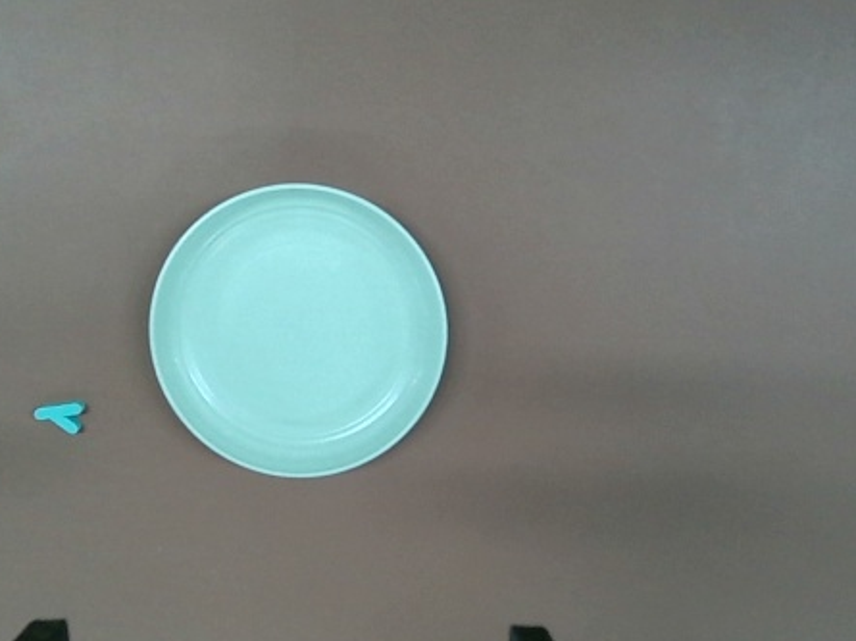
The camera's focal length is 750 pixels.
[request] I want to know how far the blue plate is from the camera. Roughly is fine. Answer in a sentence.
[reply] It's roughly 52 cm from the lens.
[request] Would the blue plate make it through a 41 cm-wide passage?
[reply] Yes
